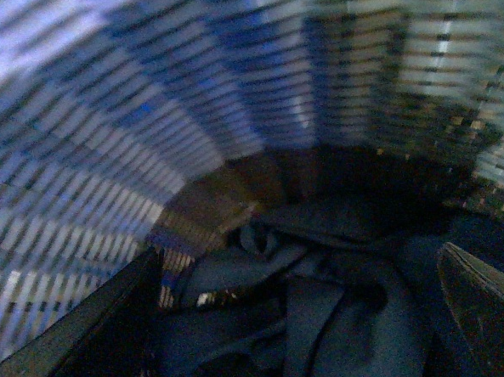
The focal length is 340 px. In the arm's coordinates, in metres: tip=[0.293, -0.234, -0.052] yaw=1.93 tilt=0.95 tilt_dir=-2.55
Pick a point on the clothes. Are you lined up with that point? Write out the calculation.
Clothes: pixel (314, 310)
Spot straight below the gripper: (340, 290)
Offset right in the image ≈ -0.019 m
Offset up in the image ≈ -0.013 m
Image right, in the arm's axes = (cos(yaw), sin(yaw)) = (cos(1.93), sin(1.93)) = (-0.352, 0.936)
Image up, in the arm's axes = (-sin(yaw), cos(yaw)) = (-0.936, -0.352)
Move = offset right × image right + offset up × image up = -0.019 × (-0.352, 0.936) + (-0.013) × (-0.936, -0.352) = (0.019, -0.013) m
Target = tip + move = (0.293, -0.234) + (0.019, -0.013) = (0.312, -0.247) m
Length of the move = √(0.019² + (-0.013)²) = 0.023 m
Lined up (within 0.02 m)? 0.023 ≥ 0.02, so no
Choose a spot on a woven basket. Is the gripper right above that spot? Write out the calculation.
Woven basket: pixel (161, 97)
Spot straight below the gripper: (340, 290)
Offset right in the image ≈ -0.075 m
Offset up in the image ≈ 0.089 m
Image right, in the arm's axes = (cos(yaw), sin(yaw)) = (cos(1.93), sin(1.93)) = (-0.352, 0.936)
Image up, in the arm's axes = (-sin(yaw), cos(yaw)) = (-0.936, -0.352)
Move = offset right × image right + offset up × image up = -0.075 × (-0.352, 0.936) + 0.089 × (-0.936, -0.352) = (-0.057, -0.102) m
Target = tip + move = (0.293, -0.234) + (-0.057, -0.102) = (0.236, -0.336) m
Length of the move = √((-0.057)² + (-0.102)²) = 0.117 m
Lined up (within 0.02 m)? 0.117 ≥ 0.02, so no
